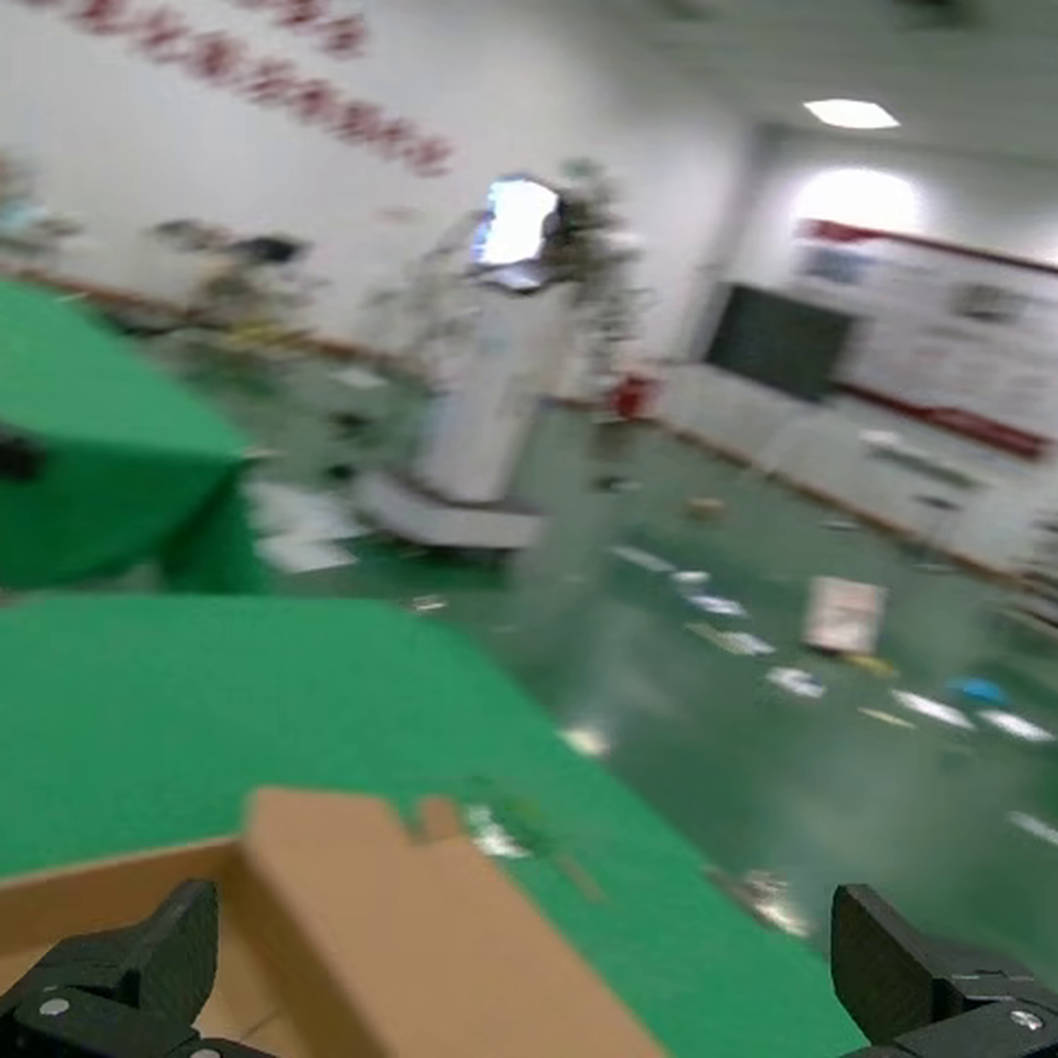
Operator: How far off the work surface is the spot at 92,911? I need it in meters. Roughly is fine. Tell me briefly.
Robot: Relative to the work surface, the height of the spot at 92,911 is 0.02 m.
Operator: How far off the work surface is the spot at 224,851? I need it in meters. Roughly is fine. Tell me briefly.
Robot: Relative to the work surface, the height of the spot at 224,851 is 0.04 m.
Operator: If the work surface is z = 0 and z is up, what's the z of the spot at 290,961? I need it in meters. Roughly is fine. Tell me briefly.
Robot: Relative to the work surface, the height of the spot at 290,961 is 0.03 m.
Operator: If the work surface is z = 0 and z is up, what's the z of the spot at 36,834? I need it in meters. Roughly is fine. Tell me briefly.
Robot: Measured up from the work surface, the spot at 36,834 is at 0.00 m.
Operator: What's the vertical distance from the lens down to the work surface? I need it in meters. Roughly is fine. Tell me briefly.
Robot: The lens's height over the work surface is 0.44 m.
